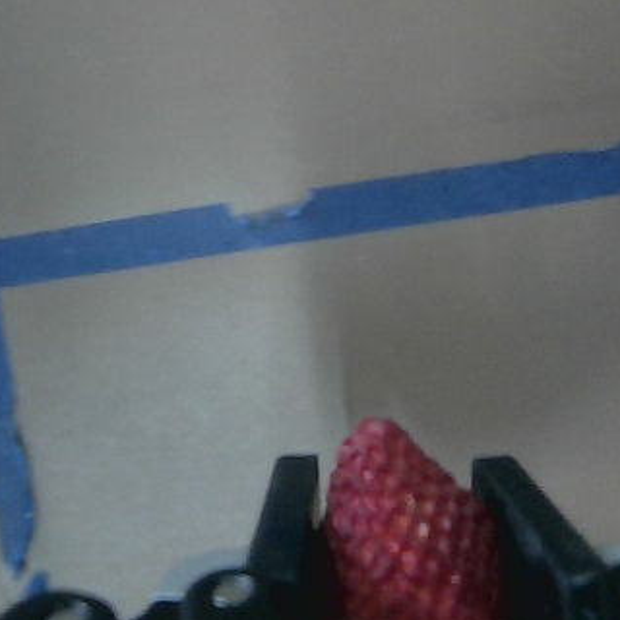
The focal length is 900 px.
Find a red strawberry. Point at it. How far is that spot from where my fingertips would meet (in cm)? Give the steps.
Where the fingertips would meet: at (398, 509), depth: about 16.0 cm
Red strawberry: at (411, 539), depth: about 12.8 cm
Ahead = object depth - fingertip depth = 12.8 - 16.0 = -3.2 cm
Right of the fingertips: about -0.1 cm
Down from the fingertips: about -0.7 cm
Straight-line distance = sqrt(ahead^2 + right^2 + down^2) = sqrt((-3.2)^2 + (-0.1)^2 + (-0.7)^2) = 3.3 cm
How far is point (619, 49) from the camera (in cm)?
16.8
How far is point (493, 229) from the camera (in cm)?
17.3
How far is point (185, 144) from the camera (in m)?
0.175
